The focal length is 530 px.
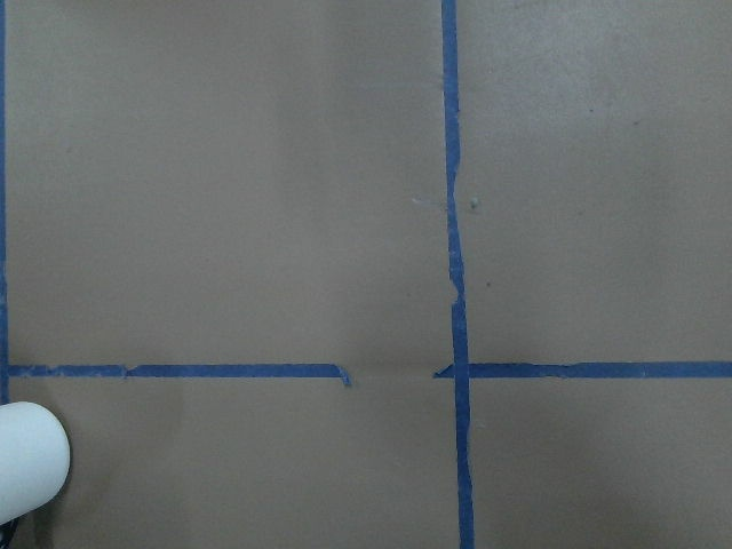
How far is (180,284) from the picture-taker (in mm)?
417

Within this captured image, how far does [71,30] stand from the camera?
0.453 metres

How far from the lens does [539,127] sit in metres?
0.351

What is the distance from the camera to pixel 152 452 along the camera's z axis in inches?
16.51

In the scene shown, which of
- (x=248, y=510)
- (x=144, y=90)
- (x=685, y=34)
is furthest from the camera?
(x=144, y=90)

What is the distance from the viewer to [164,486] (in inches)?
16.37

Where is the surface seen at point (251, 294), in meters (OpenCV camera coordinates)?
(-0.088, 0.016, 0.401)

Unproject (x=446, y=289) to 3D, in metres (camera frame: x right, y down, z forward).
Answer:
(0.054, 0.012, 0.363)

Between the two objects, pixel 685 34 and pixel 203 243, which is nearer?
pixel 685 34

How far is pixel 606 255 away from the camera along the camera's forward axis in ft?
1.109

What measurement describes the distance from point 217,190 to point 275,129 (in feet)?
0.213

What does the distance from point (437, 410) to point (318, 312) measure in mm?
109

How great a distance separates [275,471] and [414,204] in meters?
0.222

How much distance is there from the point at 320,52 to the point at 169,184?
0.517ft

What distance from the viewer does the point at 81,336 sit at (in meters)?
0.440

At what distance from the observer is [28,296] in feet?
1.495

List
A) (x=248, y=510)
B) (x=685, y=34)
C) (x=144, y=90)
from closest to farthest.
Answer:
(x=685, y=34) → (x=248, y=510) → (x=144, y=90)

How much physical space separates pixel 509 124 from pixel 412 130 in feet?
0.217

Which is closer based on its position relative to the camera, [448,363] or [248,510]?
[448,363]

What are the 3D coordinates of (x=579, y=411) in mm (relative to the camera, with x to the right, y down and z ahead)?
(136, 89, 339)

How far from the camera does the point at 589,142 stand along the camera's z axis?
1.125 ft

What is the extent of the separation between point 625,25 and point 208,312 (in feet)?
1.158

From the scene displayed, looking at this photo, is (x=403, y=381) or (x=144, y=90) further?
(x=144, y=90)
